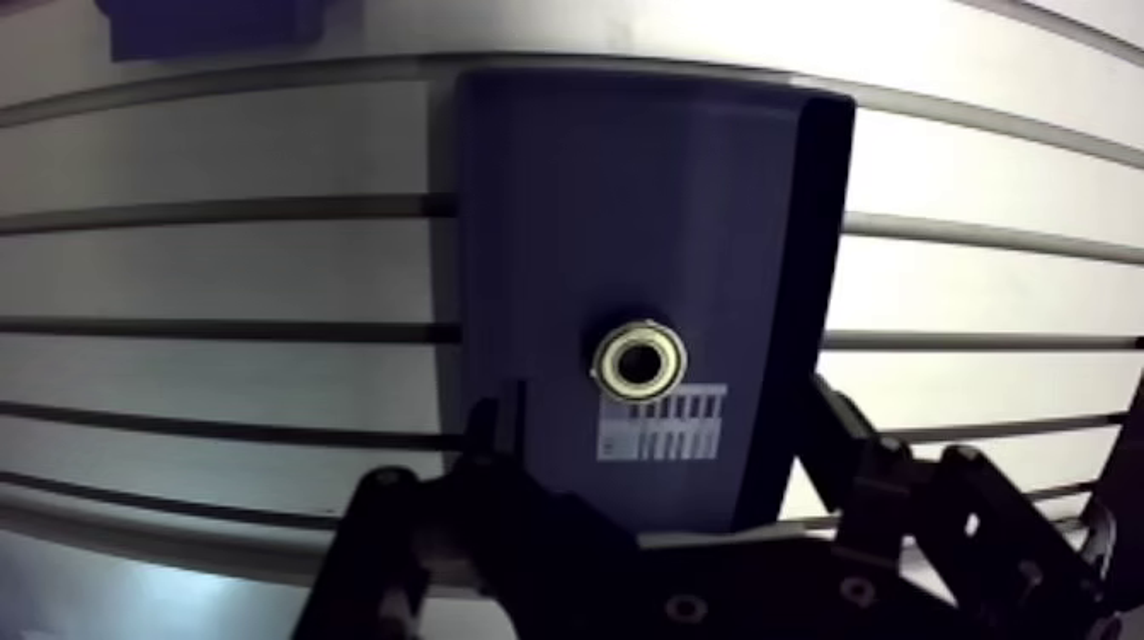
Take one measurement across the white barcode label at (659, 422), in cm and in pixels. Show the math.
Physical size ≈ 5.0 cm
Edges: (600, 422), (720, 422)
Size in pixels = 720 − 600 = 120 px
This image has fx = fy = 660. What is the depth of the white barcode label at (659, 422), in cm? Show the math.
Depth = focal length × physical size ÷ size in pixels = 660 × 5.0 ÷ 120 = 27.5 cm
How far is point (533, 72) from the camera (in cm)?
18.8
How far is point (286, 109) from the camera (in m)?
0.211
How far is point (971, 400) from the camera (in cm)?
26.6
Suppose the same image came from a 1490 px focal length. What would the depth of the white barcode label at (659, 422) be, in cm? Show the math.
Depth = focal length × physical size ÷ size in pixels = 1490 × 5.0 ÷ 120 = 62.1 cm
